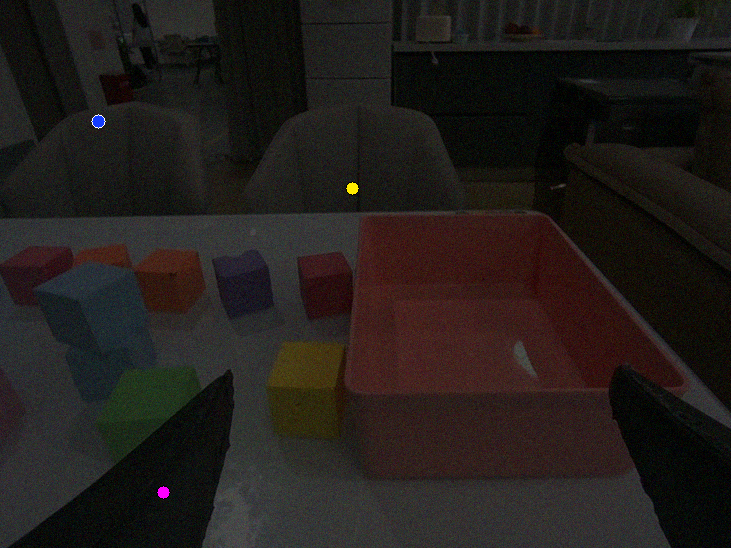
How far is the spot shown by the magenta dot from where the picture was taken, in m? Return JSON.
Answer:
{"answer_m": 0.072}
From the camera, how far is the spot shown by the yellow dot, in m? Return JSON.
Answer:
{"answer_m": 1.085}
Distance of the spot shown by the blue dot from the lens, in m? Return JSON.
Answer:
{"answer_m": 1.063}
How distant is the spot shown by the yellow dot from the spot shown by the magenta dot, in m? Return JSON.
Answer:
{"answer_m": 1.043}
